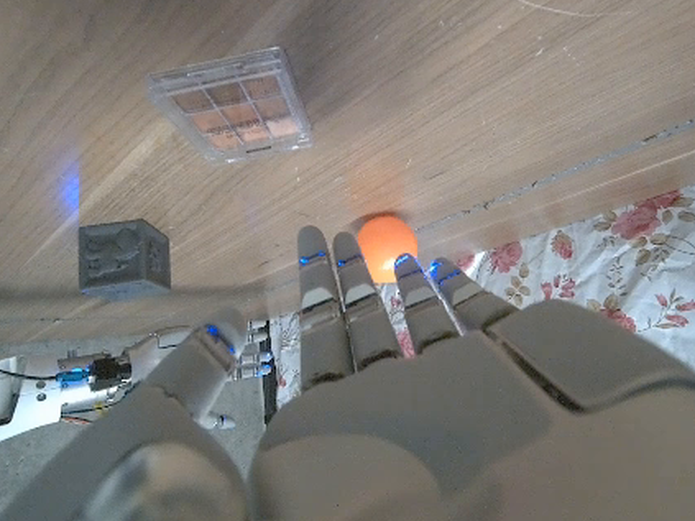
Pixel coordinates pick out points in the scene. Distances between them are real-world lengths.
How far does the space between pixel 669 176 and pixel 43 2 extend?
63.8cm

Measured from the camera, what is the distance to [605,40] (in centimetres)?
21.5

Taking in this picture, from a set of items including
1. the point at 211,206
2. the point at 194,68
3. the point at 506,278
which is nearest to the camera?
the point at 194,68

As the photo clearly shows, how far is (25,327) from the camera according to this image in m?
0.668

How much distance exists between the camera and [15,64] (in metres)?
0.179

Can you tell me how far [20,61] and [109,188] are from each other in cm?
11.9

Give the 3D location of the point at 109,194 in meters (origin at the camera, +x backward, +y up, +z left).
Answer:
(-0.297, 0.046, 0.183)

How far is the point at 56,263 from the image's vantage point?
1.368 feet

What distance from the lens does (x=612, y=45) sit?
22.0 centimetres

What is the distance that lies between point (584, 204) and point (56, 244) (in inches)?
25.42

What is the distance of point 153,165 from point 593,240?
636mm

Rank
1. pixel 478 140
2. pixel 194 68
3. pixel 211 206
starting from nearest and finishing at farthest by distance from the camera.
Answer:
pixel 194 68 → pixel 478 140 → pixel 211 206

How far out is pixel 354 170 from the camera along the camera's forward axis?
0.321m

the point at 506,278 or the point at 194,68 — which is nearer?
the point at 194,68

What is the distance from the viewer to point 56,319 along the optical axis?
654 mm

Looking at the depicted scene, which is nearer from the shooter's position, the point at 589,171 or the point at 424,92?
the point at 424,92

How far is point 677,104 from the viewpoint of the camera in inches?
11.64

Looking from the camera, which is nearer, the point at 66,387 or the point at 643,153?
the point at 643,153

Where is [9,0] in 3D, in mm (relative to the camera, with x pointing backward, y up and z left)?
(-153, 92, 130)

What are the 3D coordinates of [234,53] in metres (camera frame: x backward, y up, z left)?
(-0.188, 0.094, 0.055)

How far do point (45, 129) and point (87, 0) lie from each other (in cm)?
9.7

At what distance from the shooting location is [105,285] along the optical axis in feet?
1.089

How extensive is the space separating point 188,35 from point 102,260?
23.4 centimetres
